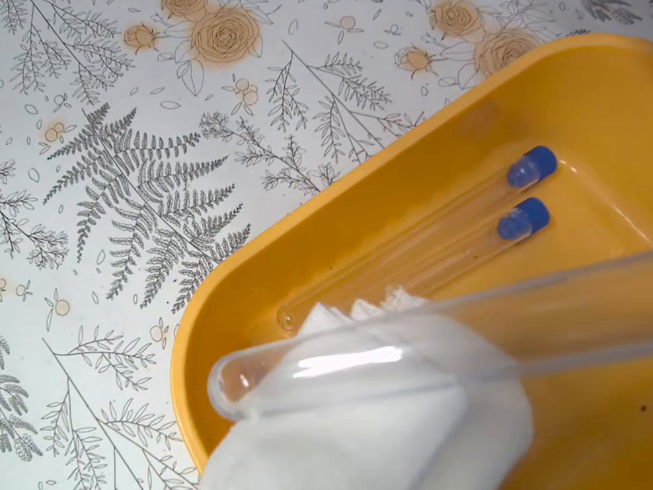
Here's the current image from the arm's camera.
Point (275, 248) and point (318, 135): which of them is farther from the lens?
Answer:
point (318, 135)
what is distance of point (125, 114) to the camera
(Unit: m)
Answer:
0.265
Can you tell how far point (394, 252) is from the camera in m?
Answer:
0.242
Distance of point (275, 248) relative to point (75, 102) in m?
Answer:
0.183
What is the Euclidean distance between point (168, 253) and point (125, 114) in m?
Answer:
0.092
